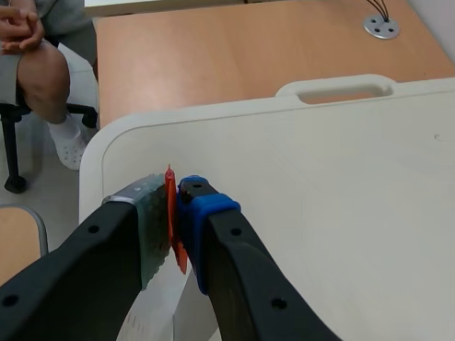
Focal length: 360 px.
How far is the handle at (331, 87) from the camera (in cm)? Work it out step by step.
True size ≈ 12.3 cm
Edges: (279, 91), (396, 84)
Size in pixels = √((396 − 279)² + (91 − 84)²) = 117 px
Distance from the camera = focal length × true size / size in pixels = 360 × 12.3 / 117 = 37.8 cm
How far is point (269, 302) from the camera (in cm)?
6.6
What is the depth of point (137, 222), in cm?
10.3
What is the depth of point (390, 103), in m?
0.36
